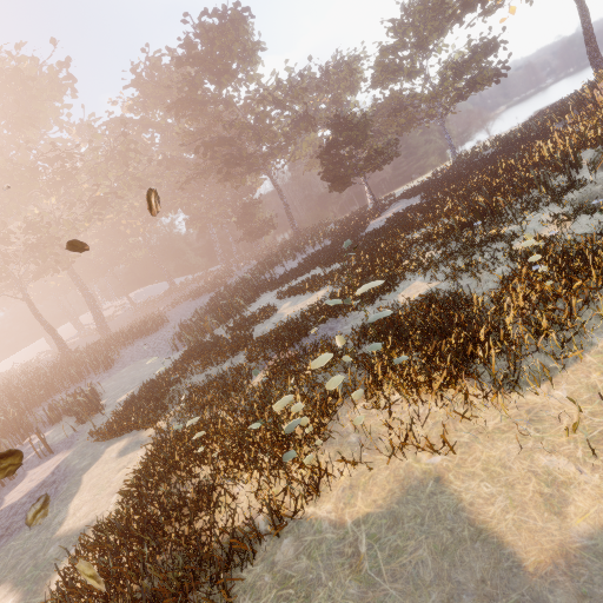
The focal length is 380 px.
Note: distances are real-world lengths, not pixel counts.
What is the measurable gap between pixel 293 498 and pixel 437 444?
7.34ft

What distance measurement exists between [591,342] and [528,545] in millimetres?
3351

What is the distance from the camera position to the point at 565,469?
4.61 m

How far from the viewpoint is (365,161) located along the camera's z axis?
2919cm

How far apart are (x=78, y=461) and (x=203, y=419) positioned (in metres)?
6.03

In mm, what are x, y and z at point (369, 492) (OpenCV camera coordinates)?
(939, 2664, 5533)

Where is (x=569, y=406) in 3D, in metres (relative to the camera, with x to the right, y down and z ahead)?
(3.57, 1.38, 5.26)

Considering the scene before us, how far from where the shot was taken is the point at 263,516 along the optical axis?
6.07m

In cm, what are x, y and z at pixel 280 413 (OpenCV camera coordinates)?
(-45, 235, 816)

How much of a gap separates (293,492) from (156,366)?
678 inches

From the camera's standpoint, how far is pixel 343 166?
3146 centimetres

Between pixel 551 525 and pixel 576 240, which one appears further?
pixel 576 240

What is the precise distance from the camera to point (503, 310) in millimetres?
7422

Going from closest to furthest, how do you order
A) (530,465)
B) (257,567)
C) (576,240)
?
1. (530,465)
2. (257,567)
3. (576,240)

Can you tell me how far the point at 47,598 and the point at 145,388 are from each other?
34.9 ft

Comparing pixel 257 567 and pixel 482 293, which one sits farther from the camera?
pixel 482 293

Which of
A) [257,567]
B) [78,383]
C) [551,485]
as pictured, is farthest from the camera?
[78,383]

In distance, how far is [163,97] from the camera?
182ft

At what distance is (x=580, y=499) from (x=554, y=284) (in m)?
4.57

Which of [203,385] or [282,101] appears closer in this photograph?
[203,385]

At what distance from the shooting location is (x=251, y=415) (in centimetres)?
959

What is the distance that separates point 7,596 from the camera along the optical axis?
24.6 feet

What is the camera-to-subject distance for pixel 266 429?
787 centimetres
